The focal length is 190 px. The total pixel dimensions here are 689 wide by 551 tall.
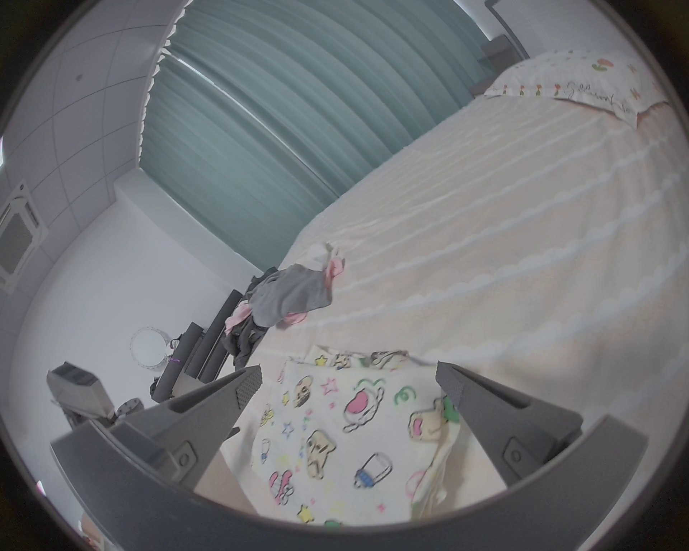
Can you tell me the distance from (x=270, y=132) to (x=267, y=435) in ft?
5.787

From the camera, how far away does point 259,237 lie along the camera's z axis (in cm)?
207.5

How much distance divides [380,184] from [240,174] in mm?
1514

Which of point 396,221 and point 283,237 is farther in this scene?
point 283,237

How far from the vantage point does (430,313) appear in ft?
0.686

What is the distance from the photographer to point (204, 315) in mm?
1907

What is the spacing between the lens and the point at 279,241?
2060 millimetres

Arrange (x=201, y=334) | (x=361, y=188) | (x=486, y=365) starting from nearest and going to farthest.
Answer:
(x=486, y=365) < (x=361, y=188) < (x=201, y=334)

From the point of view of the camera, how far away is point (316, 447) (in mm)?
159

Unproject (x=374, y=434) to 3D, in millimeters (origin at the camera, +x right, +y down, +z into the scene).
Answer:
(27, 141, 133)

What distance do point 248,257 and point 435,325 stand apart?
2.648 m

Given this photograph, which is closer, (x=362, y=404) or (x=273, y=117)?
(x=362, y=404)

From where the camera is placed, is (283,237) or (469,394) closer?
(469,394)

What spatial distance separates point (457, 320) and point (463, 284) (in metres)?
0.047

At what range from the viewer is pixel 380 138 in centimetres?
112.1

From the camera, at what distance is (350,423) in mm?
158

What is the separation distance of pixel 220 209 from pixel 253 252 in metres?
0.692

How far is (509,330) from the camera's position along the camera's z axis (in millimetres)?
130

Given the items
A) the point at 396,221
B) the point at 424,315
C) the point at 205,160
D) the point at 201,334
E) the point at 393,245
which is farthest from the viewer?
the point at 201,334

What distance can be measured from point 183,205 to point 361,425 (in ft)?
9.872

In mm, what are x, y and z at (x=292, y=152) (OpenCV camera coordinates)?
(-420, -998, 1307)

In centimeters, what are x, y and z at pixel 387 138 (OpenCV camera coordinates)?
(30.3, -97.3, 110.8)

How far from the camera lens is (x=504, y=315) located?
0.463 feet
